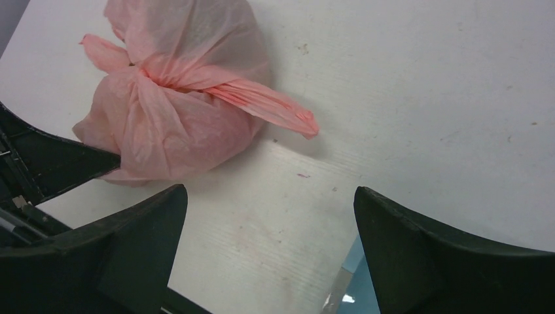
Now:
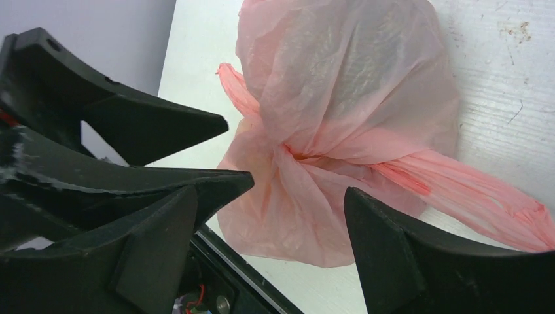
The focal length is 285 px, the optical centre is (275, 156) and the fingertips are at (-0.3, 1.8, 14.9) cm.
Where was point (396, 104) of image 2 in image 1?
[226, 50]
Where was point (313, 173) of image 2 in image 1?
[167, 92]
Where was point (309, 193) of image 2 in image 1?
[161, 103]
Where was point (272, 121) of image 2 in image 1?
[135, 46]
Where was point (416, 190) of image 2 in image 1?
[239, 104]
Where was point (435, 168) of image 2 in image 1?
[251, 88]
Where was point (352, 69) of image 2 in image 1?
[196, 21]
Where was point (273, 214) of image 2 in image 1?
[129, 133]
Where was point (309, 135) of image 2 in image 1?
[164, 61]
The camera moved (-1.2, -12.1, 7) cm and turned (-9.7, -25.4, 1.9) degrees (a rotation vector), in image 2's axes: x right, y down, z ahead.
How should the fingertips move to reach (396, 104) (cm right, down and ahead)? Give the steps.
Same point in image 1: (226, 50)
Lens distortion: small
Corrected for the turn = (226, 50) rotated by (9.7, 25.4, -1.9) degrees = (352, -13)
Shift in y = -13 - 104 = -117 px
Pixels from centre = -13 - 156 = -169 px
Depth = (focal length × move down - pixels from centre × move ahead) / shift = (285 × (-12.1) - (-169) × 7) / (-117) = (-3448.5 - (-1183)) / (-117) = -2265.5 / (-117) = 19.4 cm
Right of the camera = (x - centre x) × depth / focal length = (396 - 275) × 19.4 / 285 = 8.2 cm
Down from the camera = (y - centre y) × depth / focal length = (104 - 156) × 19.4 / 285 = -3.5 cm
Offset = (right, down, depth) - fingertips = (8.2, -3.5, 19.4) - (-0.3, 1.8, 14.9) = (8.5, -5.3, 4.5) cm
Between the fingers? no
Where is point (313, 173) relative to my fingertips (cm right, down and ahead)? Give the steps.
Same point in image 1: (167, 92)
Lens distortion: small
Corrected for the turn = (167, 92) rotated by (9.7, 25.4, -1.9) degrees = (294, 46)
Shift in y = 46 - 173 = -127 px
Pixels from centre = 46 - 156 = -110 px
Depth = (focal length × move down - pixels from centre × move ahead) / shift = (285 × (-12.1) - (-110) × 7) / (-127) = (-3448.5 - (-770)) / (-127) = -2678.5 / (-127) = 21.1 cm
Right of the camera = (x - centre x) × depth / focal length = (313 - 275) × 21.1 / 285 = 2.8 cm
Down from the camera = (y - centre y) × depth / focal length = (173 - 156) × 21.1 / 285 = 1.3 cm
Offset = (right, down, depth) - fingertips = (2.8, 1.3, 21.1) - (-0.3, 1.8, 14.9) = (3.1, -0.5, 6.2) cm
Between the fingers? no
